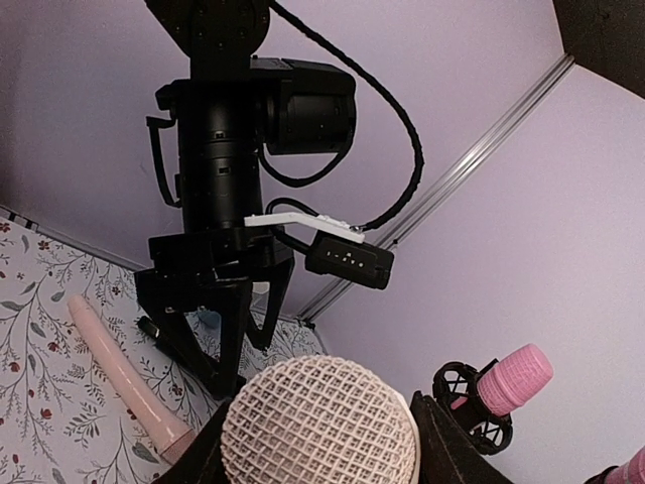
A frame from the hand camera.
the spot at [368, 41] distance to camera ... 47 centimetres
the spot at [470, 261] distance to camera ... 66 centimetres
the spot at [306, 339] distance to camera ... 74 centimetres
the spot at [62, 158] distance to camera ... 39 centimetres
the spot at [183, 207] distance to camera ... 21 centimetres
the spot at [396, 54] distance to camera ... 50 centimetres
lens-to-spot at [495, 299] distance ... 60 centimetres
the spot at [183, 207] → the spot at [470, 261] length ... 60 centimetres
